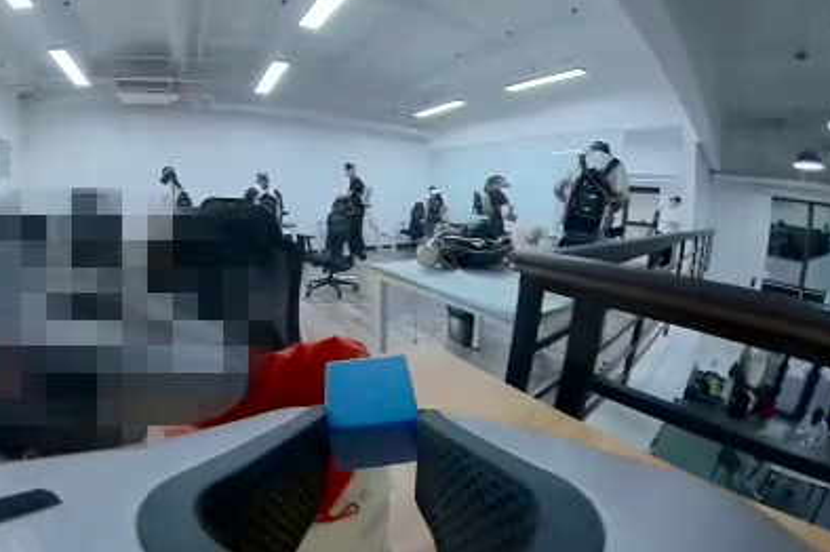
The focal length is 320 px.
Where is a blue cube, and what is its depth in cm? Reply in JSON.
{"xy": [371, 407], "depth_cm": 8.2}
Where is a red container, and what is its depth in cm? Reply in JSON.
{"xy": [272, 376], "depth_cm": 31.9}
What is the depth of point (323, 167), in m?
5.671
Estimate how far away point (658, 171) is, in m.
3.514
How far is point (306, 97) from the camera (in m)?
5.353
